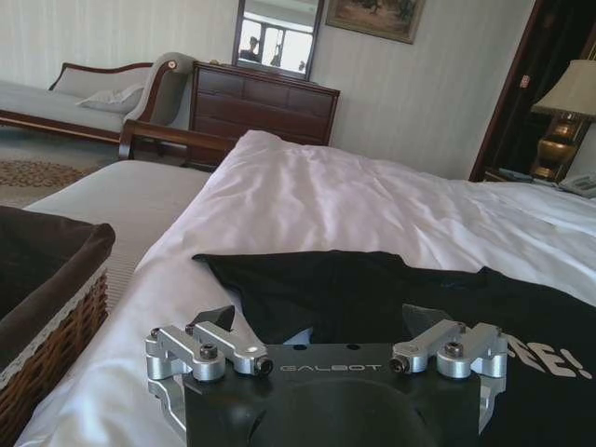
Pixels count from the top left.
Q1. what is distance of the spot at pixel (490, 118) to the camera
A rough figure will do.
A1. 352 cm

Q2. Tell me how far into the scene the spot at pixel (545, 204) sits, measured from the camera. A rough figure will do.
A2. 129 cm

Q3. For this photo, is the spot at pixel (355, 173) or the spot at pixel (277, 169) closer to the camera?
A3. the spot at pixel (277, 169)

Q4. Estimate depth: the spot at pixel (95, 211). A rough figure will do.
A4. 96 cm

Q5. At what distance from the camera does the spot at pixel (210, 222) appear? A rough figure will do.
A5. 56 cm

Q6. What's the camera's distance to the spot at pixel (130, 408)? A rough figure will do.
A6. 24 cm

